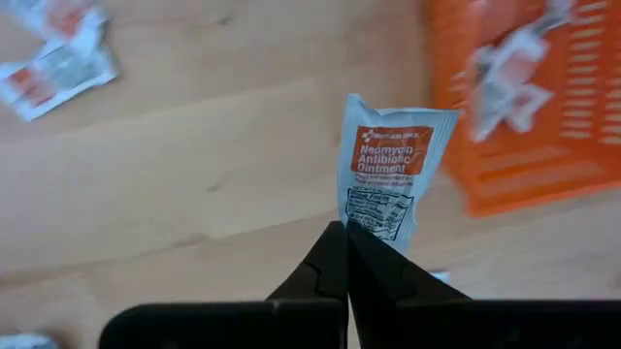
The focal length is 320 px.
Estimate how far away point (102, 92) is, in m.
0.179
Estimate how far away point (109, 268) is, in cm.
21.5
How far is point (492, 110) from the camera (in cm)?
19.5
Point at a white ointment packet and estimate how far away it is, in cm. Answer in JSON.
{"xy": [393, 169], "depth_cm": 9.8}
